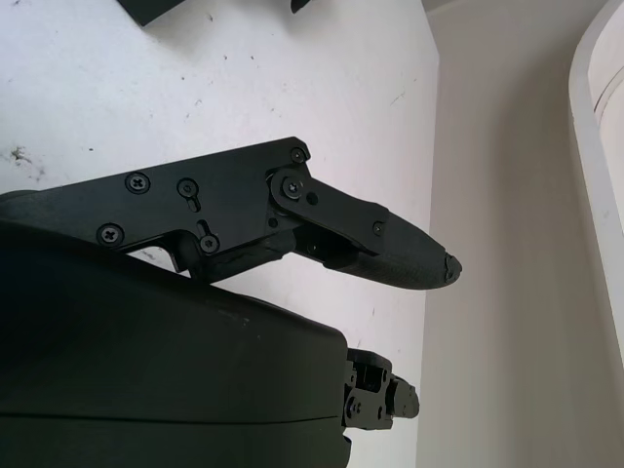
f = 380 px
Query: Tell me the distance between the camera and the white table at (243, 88). Answer in m.
Result: About 0.275 m
Query: How far into the scene is point (566, 231), counting from the camera? Answer in m.
Result: About 0.783 m
Query: What's the camera depth reading for point (248, 60)? Answer in m.
Result: About 0.282 m
Query: How far is point (597, 226) from me, looking through this camera? Answer in m.
Result: About 0.595 m
Query: Relative to the camera, is point (305, 313) nearer than point (451, 394)? Yes or no?
Result: Yes
Query: What's the straight distance from point (48, 176) over to point (597, 226)? Answer in m.
Result: About 0.700 m
Query: Find the depth of point (529, 75). Answer in m.
Result: About 0.983 m
